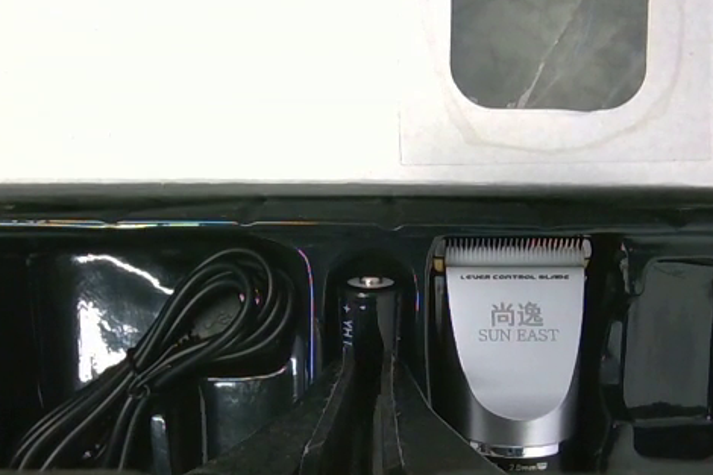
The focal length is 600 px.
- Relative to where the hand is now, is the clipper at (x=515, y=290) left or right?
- Right
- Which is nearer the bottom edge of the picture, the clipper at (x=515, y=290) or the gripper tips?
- The gripper tips
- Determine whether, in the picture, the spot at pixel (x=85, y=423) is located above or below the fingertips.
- Below
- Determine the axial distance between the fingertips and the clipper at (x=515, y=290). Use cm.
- 2.4 centimeters
